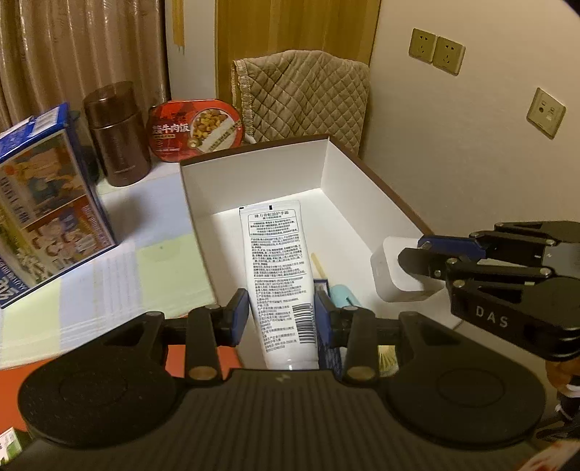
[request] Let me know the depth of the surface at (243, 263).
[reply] Looks like 37.6 cm.
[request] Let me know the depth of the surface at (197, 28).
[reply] Looks like 56.0 cm.
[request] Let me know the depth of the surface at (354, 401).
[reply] Looks like 5.0 cm.
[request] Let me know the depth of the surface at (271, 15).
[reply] Looks like 48.7 cm.
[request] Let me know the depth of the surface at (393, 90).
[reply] Looks like 70.1 cm.
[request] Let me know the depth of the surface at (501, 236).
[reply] Looks like 14.7 cm.
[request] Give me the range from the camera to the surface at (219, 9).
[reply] It's about 42.4 cm away.
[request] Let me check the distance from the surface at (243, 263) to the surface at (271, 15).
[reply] It's about 56.2 cm.
